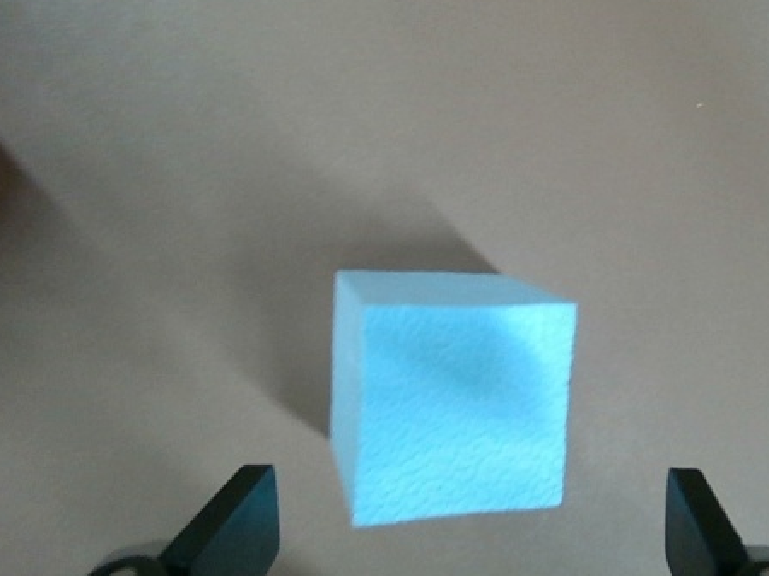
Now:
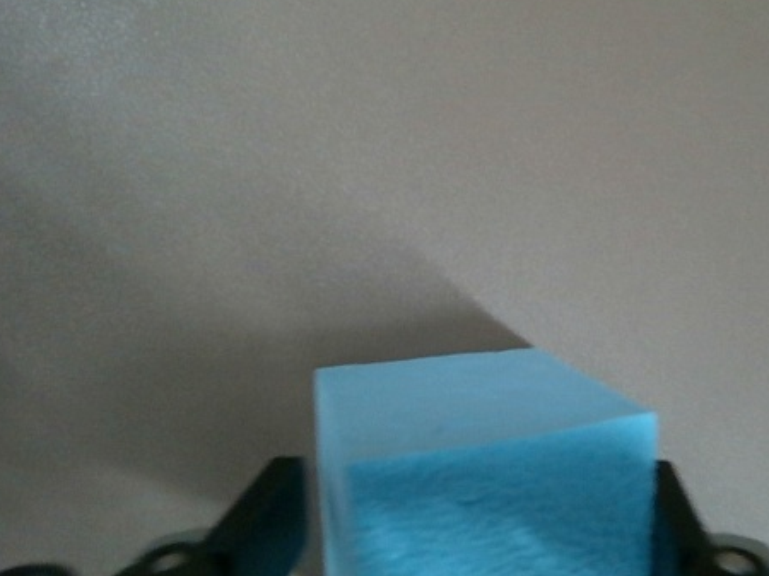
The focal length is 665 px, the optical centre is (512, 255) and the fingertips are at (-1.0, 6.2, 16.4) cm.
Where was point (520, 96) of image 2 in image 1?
[488, 78]
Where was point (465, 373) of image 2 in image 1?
[444, 278]
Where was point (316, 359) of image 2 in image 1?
[335, 263]
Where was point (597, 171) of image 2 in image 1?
[546, 144]
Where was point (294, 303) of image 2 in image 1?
[319, 218]
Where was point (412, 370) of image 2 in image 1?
[406, 274]
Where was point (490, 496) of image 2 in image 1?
[455, 344]
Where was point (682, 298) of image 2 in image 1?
[609, 251]
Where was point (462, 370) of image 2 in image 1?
[445, 278]
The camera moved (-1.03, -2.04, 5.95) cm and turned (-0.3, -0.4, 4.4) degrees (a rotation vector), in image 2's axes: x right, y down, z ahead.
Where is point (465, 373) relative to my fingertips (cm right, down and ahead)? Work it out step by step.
Match in image 1: (444, 278)
Lens distortion: small
Without the rotation = (444, 278) rotated by (0.3, 0.4, -4.4) degrees = (451, 279)
Parallax in y = 279 - 373 = -94 px
Pixels from centre = 279 - 255 = 24 px
Depth = (focal length * move down - pixels from centre * move ahead) / parallax = (665 * (-2.04) - 24 * 5.95) / (-94) = (-1356.6 - 142.8) / (-94) = -1499.4 / (-94) = 16.0 cm
Right of the camera = (x - centre x) * depth / focal length = (465 - 512) * 16.0 / 665 = -1.1 cm
Down from the camera = (y - centre y) * depth / focal length = (373 - 255) * 16.0 / 665 = 2.8 cm
Offset = (right, down, depth) - fingertips = (-1.1, 2.8, 16.0) - (-1.0, 6.2, 16.4) = (-0.1, -3.4, -0.4) cm
If I closed now, would that point be between the fingertips? no
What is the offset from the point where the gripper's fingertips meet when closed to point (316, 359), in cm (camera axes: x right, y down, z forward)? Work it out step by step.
Match in image 1: (335, 263)
Lens distortion: small
Without the rotation = (335, 263) rotated by (0.3, 0.4, -4.4) degrees = (341, 273)
Parallax in y = 273 - 359 = -86 px
Pixels from centre = 273 - 255 = 18 px
Depth = (focal length * move down - pixels from centre * move ahead) / parallax = (665 * (-2.04) - 18 * 5.95) / (-86) = (-1356.6 - 107.1) / (-86) = -1463.7 / (-86) = 17.0 cm
Right of the camera = (x - centre x) * depth / focal length = (316 - 512) * 17.0 / 665 = -5.0 cm
Down from the camera = (y - centre y) * depth / focal length = (359 - 255) * 17.0 / 665 = 2.7 cm
Offset = (right, down, depth) - fingertips = (-5.0, 2.7, 17.0) - (-1.0, 6.2, 16.4) = (-4.0, -3.5, 0.6) cm
If I closed now, would that point be between the fingertips? no
